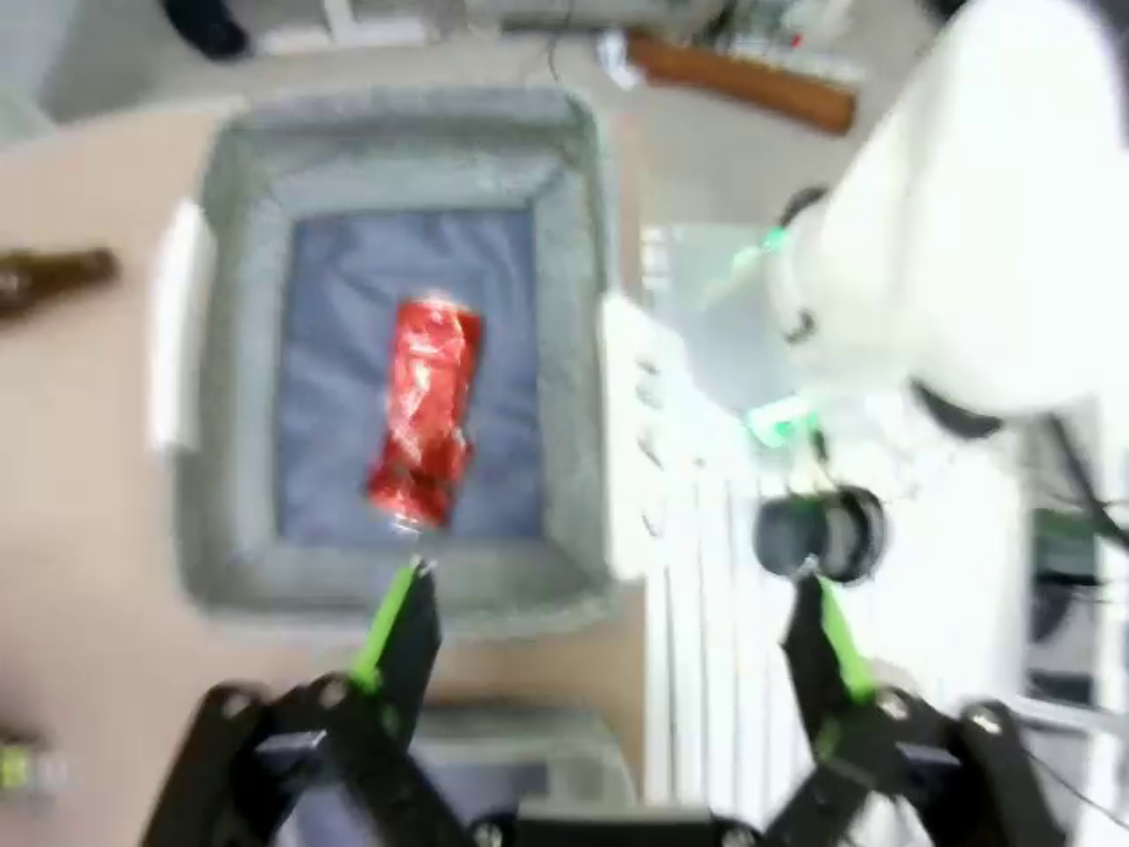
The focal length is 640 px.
Question: What gripper opening do I need for the red can at (426, 412)? Report lengths in mm. Answer in JSON.
Answer: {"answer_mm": 42}

Question: Can you estimate how long the red can at (426, 412) is? Report lengths in mm. Answer in JSON.
Answer: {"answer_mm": 125}

Question: How far away does the basket at (397, 124) sit from the point where this was shot? Report lengths in mm. Answer in JSON.
Answer: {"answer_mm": 330}

